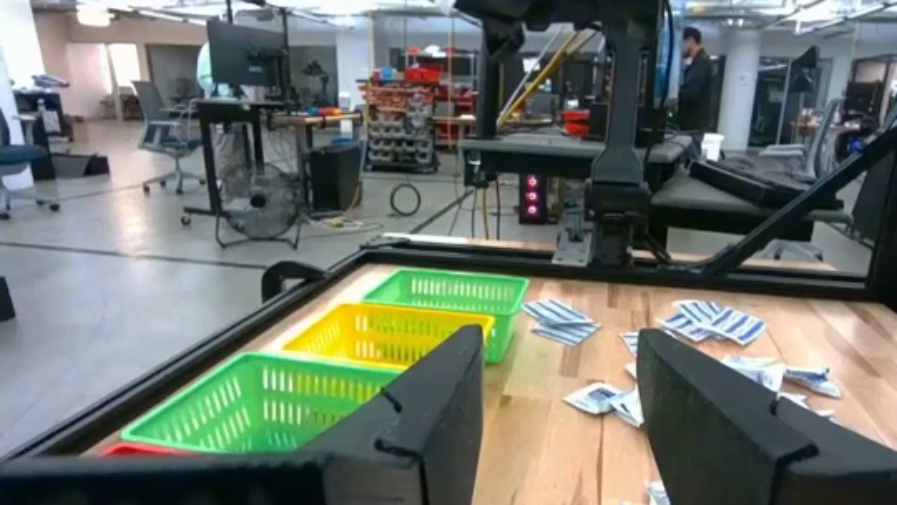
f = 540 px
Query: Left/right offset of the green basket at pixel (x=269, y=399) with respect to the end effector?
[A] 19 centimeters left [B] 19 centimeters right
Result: [A]
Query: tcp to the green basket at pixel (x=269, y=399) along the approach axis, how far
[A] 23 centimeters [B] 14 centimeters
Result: [A]
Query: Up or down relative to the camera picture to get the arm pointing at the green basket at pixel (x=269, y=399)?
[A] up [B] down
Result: [B]
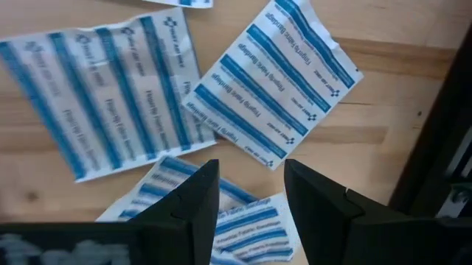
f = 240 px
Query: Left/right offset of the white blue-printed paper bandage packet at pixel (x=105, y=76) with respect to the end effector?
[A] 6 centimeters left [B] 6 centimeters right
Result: [A]
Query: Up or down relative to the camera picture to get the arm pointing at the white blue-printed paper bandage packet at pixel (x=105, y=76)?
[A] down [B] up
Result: [B]
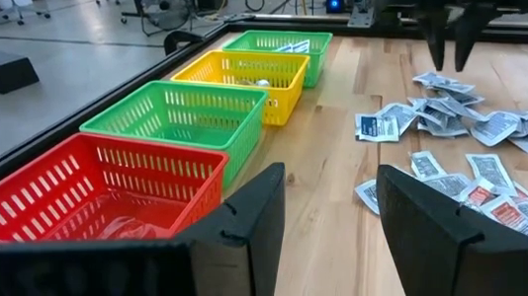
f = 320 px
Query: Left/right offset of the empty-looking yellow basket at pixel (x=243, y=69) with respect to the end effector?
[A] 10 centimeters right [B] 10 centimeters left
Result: [B]
